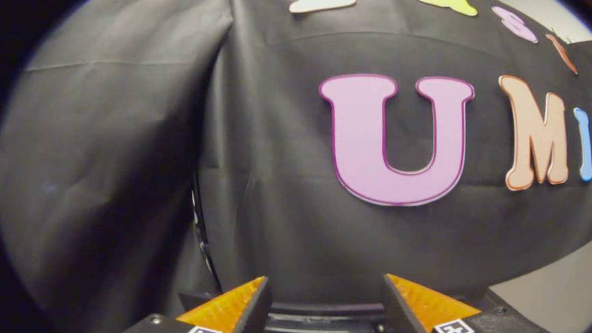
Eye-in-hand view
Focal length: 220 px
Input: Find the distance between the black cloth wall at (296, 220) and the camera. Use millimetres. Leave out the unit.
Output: 444
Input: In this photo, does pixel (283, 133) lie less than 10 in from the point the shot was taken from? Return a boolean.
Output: False
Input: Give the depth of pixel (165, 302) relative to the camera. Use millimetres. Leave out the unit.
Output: 287
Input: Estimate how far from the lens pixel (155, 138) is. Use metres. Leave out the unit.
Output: 0.321
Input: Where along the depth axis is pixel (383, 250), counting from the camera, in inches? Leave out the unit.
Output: 15.9
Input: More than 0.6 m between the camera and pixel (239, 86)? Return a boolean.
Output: False
